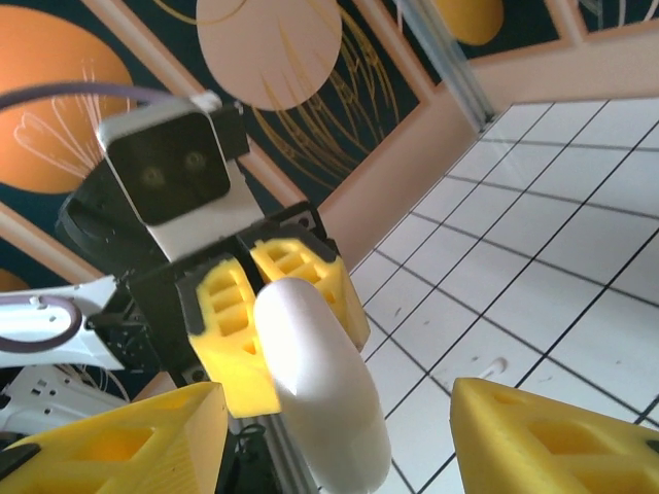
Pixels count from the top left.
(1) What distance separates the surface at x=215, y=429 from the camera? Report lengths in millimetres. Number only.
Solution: 86
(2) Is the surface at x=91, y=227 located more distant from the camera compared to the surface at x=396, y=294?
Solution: no
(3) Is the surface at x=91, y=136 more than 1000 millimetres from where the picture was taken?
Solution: no
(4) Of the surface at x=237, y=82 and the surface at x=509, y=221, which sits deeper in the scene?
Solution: surface at x=237, y=82
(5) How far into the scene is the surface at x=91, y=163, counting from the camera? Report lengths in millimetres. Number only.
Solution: 649
